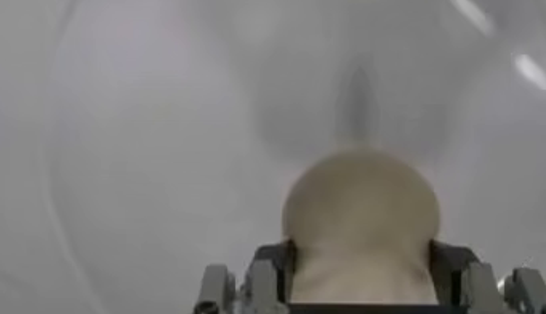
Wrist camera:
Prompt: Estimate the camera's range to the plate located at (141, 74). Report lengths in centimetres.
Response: About 32.6 centimetres.

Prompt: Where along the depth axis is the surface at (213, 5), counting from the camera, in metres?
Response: Roughly 0.320 metres from the viewpoint.

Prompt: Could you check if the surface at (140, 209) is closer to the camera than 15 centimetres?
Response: no

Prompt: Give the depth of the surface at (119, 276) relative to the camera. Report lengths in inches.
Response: 13.4 inches.

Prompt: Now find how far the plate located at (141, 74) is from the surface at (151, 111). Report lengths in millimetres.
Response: About 23 millimetres, straight-line.

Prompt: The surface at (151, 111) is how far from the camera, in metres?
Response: Close to 0.330 metres.

